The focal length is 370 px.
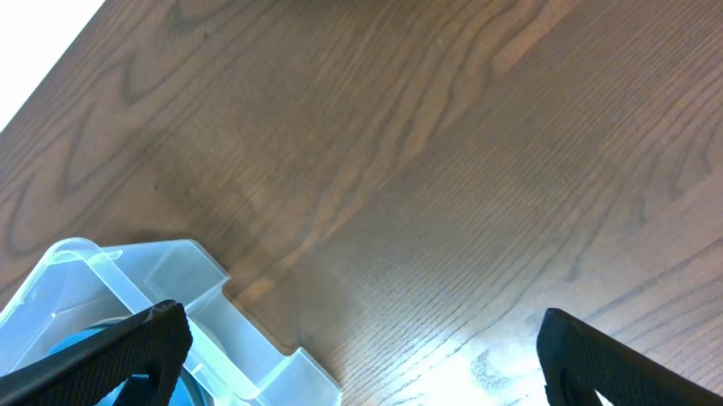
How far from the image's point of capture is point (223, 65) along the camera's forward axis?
376mm

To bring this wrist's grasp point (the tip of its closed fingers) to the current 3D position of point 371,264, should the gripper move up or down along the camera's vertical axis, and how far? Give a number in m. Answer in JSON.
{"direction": "down", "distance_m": 0.027}

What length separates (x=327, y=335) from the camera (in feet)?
1.229

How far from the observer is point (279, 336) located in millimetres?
384

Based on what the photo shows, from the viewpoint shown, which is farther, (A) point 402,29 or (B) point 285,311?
(B) point 285,311

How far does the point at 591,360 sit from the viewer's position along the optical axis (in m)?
0.070

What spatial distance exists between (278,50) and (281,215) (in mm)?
166

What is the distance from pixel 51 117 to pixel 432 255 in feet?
1.489

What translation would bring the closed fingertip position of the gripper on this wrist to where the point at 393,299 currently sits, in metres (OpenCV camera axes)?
(0.035, 0.061, 0.265)

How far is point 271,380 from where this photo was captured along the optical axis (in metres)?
0.334

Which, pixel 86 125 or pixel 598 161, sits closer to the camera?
pixel 598 161

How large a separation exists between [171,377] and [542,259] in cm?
32.3

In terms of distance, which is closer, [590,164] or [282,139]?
[590,164]

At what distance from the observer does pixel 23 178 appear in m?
0.430

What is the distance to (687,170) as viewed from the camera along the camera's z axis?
30.8 centimetres

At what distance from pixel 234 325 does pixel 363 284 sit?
0.141m

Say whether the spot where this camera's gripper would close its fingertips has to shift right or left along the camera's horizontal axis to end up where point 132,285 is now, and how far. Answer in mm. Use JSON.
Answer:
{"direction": "left", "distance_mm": 162}

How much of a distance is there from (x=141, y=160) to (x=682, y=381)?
45.4 cm

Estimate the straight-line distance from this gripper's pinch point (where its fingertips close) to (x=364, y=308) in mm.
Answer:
281

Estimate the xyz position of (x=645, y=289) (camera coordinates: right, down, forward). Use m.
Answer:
(0.253, 0.077, 0.319)

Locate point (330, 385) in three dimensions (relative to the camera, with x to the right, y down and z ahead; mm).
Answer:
(-28, 188, 372)

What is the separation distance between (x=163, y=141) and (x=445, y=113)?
297 millimetres

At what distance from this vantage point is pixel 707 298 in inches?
12.23

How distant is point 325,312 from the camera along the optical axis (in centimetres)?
37.3

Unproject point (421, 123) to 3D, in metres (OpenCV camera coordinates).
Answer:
(0.060, -0.073, 0.344)
